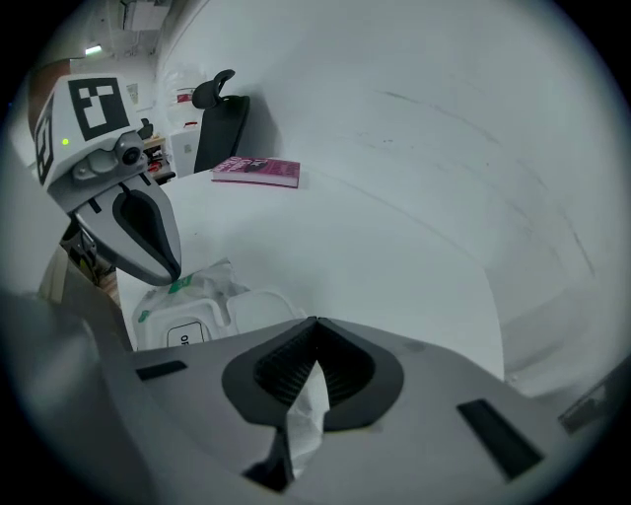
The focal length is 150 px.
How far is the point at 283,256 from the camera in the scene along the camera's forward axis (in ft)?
0.748

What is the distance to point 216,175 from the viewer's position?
13.72 inches

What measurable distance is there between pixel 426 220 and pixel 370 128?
1.100ft

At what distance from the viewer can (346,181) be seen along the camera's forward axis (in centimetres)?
50.5

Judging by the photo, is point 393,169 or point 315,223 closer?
point 315,223

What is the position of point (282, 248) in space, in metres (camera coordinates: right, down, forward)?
(-0.057, -0.002, 0.240)

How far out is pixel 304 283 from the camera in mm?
202

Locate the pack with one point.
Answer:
[187,321]

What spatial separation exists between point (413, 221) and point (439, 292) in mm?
253

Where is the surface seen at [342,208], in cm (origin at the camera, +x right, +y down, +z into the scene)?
(6.5, -10.3, 36.7)

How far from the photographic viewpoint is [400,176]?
39.1cm

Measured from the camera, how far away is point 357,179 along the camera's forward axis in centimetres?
47.7

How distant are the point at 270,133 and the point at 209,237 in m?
0.626

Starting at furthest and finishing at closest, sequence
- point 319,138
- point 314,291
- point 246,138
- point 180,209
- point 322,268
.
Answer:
1. point 246,138
2. point 319,138
3. point 180,209
4. point 322,268
5. point 314,291

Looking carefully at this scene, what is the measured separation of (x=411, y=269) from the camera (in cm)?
26.0

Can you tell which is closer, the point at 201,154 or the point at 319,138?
the point at 319,138

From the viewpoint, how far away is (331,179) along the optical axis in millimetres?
508

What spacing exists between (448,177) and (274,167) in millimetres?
516
